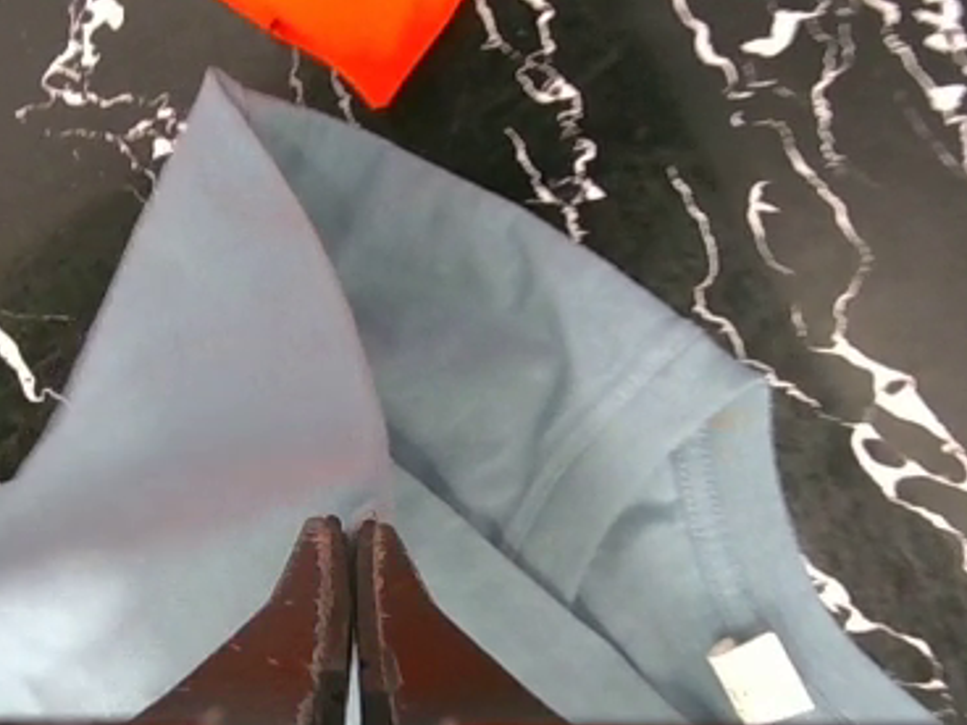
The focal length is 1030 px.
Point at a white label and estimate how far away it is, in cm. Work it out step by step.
Location: (760, 679)
Edge pixels: (727, 697), (791, 665)
Size in pixels = √((791 - 727)² + (697 - 665)²) = 72 px
Physical size ≈ 2.0 cm
Distance from the camera = focal length · physical size / size in pixels = 1030 · 2.0 / 72 = 28.6 cm
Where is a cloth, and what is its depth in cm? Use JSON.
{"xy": [487, 400], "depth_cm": 31.4}
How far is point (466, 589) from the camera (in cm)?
31.6
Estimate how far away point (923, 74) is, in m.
0.288
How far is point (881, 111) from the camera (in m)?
0.291
